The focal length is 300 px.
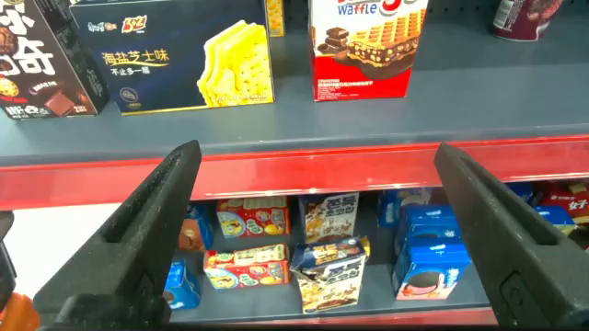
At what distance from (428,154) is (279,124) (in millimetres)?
139

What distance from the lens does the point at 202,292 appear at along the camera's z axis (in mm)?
587

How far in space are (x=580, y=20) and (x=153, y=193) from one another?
675mm

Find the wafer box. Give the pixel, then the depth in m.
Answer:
[363, 51], 0.280 m

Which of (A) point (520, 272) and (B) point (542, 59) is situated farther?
(B) point (542, 59)

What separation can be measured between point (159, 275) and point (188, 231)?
0.527 m

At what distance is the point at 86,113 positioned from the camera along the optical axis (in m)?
0.310

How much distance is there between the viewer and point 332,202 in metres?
0.522

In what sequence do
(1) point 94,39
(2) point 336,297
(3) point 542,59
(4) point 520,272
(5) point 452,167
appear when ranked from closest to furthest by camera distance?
(4) point 520,272
(5) point 452,167
(1) point 94,39
(3) point 542,59
(2) point 336,297

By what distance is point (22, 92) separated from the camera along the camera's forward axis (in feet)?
0.939

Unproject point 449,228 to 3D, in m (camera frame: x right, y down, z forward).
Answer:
(0.273, 0.104, 0.520)

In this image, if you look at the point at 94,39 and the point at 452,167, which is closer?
the point at 452,167

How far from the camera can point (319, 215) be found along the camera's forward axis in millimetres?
537

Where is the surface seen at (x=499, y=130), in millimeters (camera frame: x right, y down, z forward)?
(194, -36, 279)

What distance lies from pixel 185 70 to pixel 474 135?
276mm

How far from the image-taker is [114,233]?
83 millimetres

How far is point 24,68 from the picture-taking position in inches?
10.71

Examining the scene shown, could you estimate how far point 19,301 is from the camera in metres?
0.298
